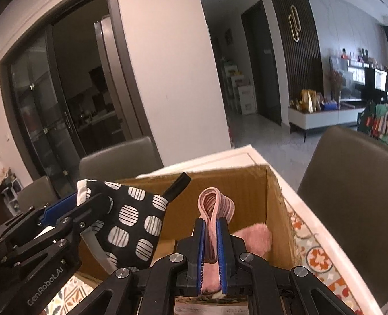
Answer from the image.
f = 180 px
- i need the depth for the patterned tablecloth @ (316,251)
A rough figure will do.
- Around 0.2 m.
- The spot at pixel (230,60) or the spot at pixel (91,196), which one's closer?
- The spot at pixel (91,196).
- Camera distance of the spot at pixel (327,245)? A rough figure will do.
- Around 0.2 m.
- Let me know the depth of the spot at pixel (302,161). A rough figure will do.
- Around 1.6 m.
